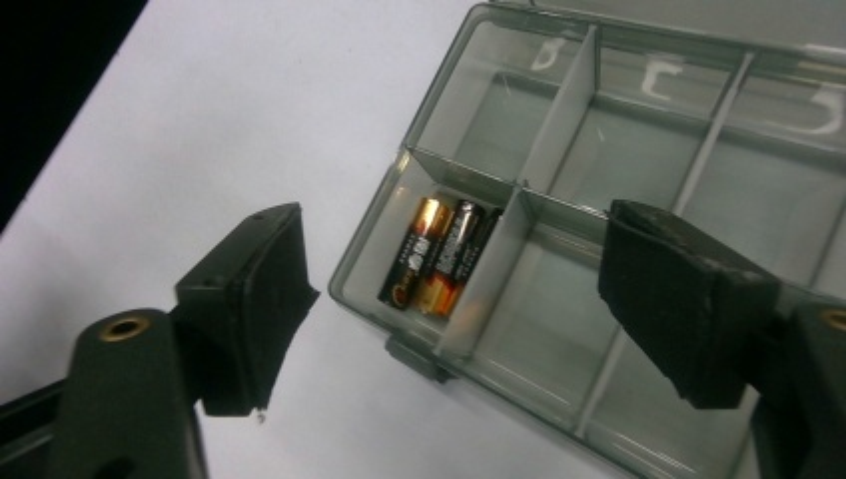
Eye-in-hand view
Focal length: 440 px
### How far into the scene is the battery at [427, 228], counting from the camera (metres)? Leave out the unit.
0.184

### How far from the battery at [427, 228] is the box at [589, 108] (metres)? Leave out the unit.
0.087

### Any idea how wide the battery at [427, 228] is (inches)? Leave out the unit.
0.6

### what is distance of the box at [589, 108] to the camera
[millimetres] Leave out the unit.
187

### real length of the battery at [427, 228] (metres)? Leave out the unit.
0.048

